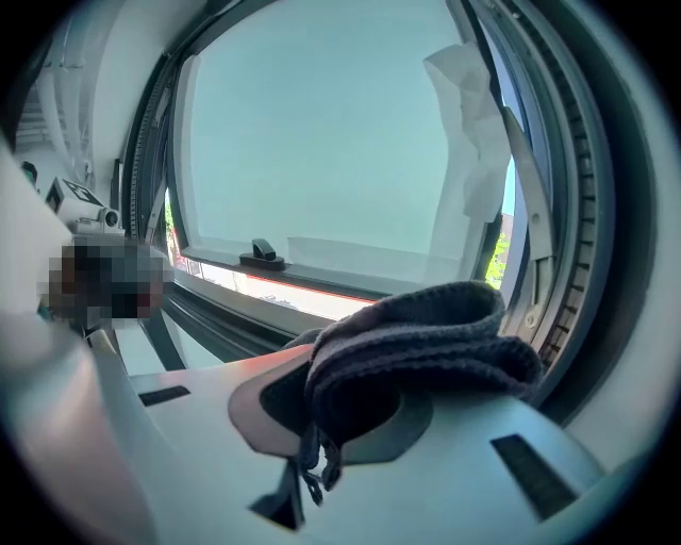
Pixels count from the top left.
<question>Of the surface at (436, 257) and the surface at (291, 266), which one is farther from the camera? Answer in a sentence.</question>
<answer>Given the surface at (291, 266) and the surface at (436, 257), the farther one from the lens is the surface at (291, 266).</answer>
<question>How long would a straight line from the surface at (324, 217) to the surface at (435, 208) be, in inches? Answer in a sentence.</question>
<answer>In the real scene, the surface at (324, 217) and the surface at (435, 208) are separated by 7.2 inches, point to point.</answer>
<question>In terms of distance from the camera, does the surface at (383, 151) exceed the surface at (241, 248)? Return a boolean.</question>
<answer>false</answer>
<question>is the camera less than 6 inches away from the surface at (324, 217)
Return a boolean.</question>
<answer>false</answer>
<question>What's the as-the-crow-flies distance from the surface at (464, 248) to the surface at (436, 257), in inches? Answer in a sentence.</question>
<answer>The segment joining the surface at (464, 248) and the surface at (436, 257) has a length of 1.8 inches.</answer>
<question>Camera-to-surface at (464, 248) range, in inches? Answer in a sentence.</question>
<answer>From where the picture was taken, the surface at (464, 248) is about 8.3 inches away.</answer>
